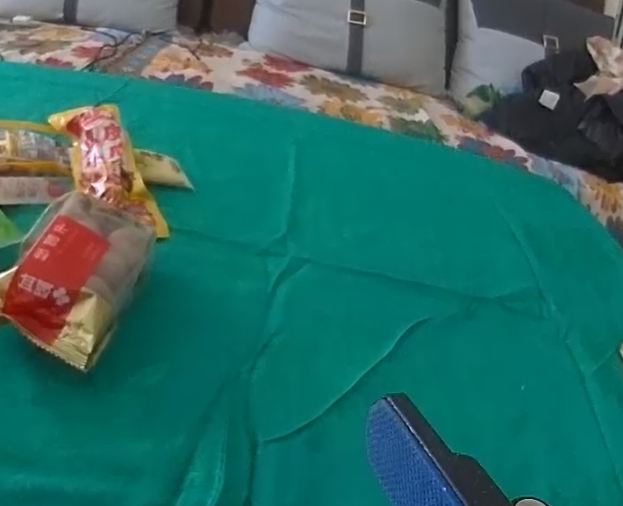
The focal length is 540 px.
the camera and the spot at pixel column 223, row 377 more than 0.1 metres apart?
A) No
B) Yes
B

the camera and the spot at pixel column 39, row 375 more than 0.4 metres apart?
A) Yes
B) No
B

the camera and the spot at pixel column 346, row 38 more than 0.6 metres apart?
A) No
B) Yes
B

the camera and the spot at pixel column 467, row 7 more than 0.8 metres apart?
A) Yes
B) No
A

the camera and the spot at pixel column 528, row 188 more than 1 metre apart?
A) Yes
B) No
B

